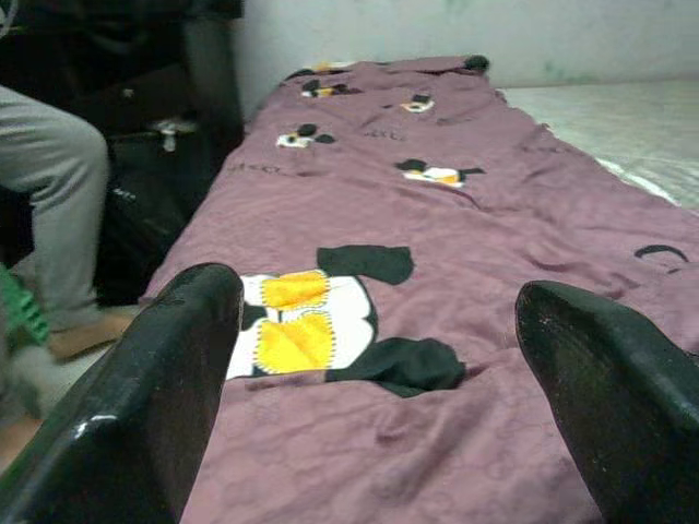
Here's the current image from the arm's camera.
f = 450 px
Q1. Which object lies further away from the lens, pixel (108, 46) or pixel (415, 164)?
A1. pixel (108, 46)

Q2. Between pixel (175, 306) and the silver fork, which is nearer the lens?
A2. This image doesn't seem to have a silver fork in it.

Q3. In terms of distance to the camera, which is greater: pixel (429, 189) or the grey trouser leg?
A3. the grey trouser leg

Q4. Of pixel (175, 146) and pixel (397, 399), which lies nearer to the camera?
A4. pixel (397, 399)

